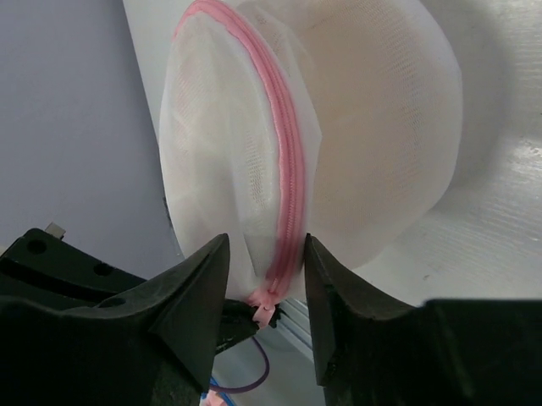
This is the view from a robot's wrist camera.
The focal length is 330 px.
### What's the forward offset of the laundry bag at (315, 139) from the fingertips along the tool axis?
About 0.025 metres along the axis.

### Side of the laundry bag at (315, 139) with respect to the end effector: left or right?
My answer: right.

